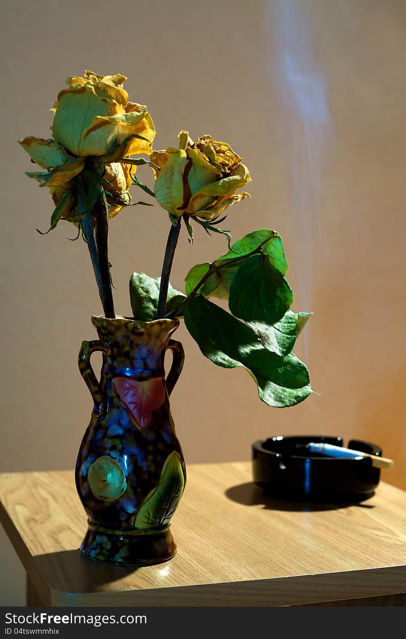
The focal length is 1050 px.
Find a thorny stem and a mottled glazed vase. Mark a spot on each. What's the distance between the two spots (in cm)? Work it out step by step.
Thorny stem: pixel (99, 251), depth ≈ 71.7 cm
Mottled glazed vase: pixel (130, 444), depth ≈ 71.3 cm
Offset in the image plane ≈ 13.3 cm
Depth offset = 71.7 - 71.3 = 0.4 cm
Straight-line distance = √(offset in the image plane² + depth offset²) = √(13.3² + 0.4²) = 13.3 cm
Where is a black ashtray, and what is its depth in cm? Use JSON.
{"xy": [313, 470], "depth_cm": 88.7}
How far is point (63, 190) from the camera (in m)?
0.69
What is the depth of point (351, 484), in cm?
88.9
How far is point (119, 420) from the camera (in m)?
0.72
